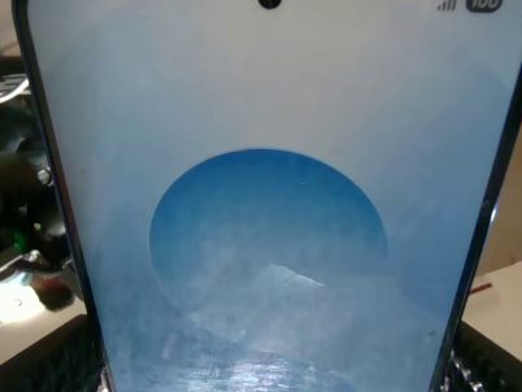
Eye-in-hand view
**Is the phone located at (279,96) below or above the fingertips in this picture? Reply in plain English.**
In the picture, the phone located at (279,96) is above the fingertips.

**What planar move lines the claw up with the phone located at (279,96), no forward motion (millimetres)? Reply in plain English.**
2 millimetres to the right and 55 millimetres up in the gripper's frame.

